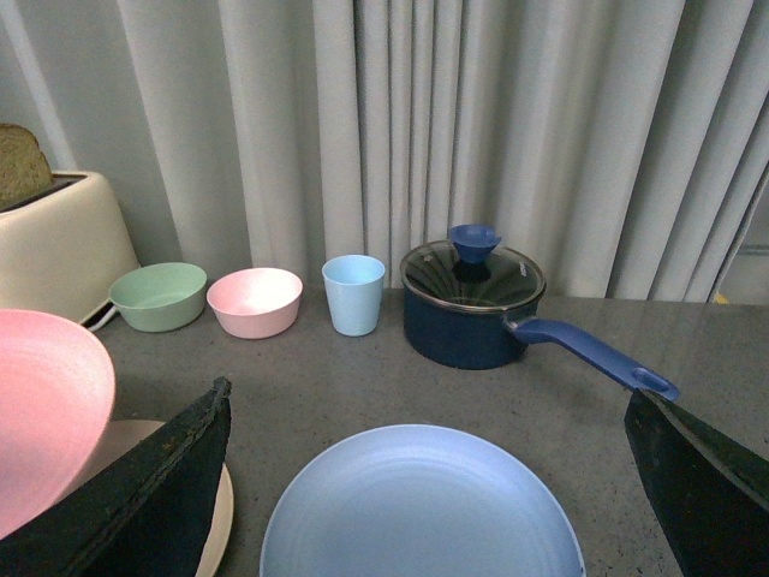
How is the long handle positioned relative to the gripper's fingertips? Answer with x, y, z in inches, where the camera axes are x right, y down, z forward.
(5.3, 0.5, 14.6)

